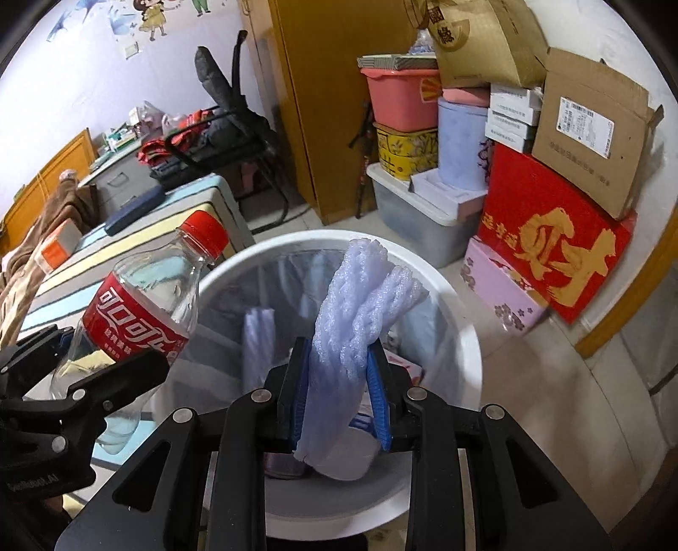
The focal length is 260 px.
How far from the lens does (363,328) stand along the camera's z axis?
0.107 meters

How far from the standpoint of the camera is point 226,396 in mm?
225

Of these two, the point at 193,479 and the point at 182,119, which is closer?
the point at 193,479

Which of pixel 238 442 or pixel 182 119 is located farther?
pixel 182 119

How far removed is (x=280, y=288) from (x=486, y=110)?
2.067 feet

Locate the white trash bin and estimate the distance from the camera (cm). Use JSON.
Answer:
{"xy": [470, 352], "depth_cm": 14.1}

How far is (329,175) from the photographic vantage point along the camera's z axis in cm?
90.5

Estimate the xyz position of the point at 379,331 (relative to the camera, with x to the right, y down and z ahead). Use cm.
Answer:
(2.0, 2.1, 10.8)

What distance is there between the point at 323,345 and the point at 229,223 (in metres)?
0.364

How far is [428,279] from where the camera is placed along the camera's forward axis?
18.3cm

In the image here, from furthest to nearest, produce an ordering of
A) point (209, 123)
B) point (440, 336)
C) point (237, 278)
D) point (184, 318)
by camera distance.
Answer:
point (209, 123)
point (237, 278)
point (440, 336)
point (184, 318)

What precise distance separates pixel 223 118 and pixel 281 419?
966 millimetres

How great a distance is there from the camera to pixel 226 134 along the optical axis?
763 mm

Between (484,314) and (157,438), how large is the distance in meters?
0.829

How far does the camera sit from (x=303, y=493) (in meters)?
0.130

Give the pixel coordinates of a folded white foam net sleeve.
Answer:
(356, 321)

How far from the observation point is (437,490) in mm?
40

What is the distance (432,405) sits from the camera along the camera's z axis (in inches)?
2.73

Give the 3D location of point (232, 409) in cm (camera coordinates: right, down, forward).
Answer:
(-3.0, 3.9, 6.9)
